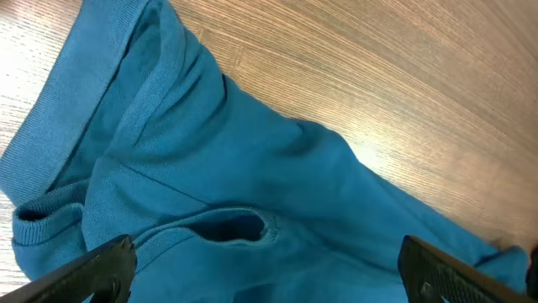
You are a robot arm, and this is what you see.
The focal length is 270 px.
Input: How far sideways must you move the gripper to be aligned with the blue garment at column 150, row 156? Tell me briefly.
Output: For the blue garment: 83mm left.
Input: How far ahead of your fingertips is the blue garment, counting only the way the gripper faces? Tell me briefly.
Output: About 100mm.
